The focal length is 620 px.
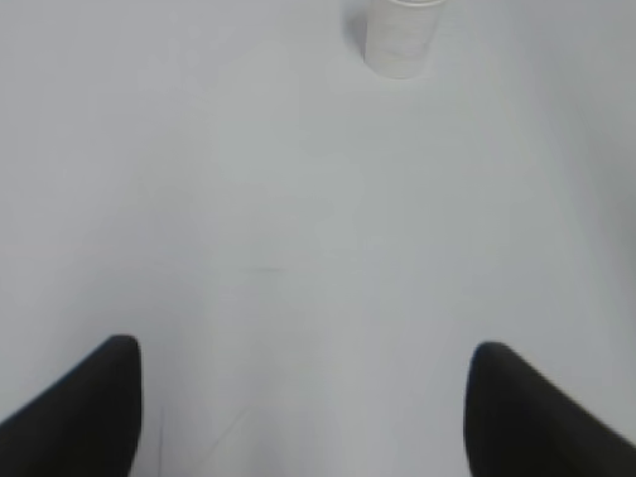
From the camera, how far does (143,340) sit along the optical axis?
375mm

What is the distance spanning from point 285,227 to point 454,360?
0.465 feet

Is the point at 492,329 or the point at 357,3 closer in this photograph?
the point at 492,329

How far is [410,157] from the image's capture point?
0.487 m

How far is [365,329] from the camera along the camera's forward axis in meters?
0.393

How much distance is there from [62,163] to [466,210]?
0.298 m

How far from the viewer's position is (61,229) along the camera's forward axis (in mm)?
416

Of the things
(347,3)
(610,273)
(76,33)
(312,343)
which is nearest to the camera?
(312,343)

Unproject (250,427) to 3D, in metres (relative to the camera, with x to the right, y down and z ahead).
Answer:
(-0.038, 0.105, 0.352)

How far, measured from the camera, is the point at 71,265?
1.314 feet

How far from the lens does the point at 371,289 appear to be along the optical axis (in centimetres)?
41.2

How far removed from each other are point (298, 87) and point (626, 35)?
335 millimetres

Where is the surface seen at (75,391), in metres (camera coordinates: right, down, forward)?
(-0.037, 0.023, 0.094)

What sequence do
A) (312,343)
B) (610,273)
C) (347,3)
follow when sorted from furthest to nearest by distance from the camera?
(347,3), (610,273), (312,343)

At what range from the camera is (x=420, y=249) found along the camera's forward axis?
43.5 cm

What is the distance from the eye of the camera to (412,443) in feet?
1.166

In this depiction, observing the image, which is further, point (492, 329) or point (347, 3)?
point (347, 3)

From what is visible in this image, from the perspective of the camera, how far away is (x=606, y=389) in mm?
385

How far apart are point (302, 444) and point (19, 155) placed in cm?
29.1

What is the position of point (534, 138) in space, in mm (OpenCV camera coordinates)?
(177, -82, 512)

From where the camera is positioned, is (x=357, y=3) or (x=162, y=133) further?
(x=357, y=3)

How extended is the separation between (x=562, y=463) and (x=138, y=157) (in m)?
0.420

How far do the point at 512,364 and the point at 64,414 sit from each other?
0.072 m
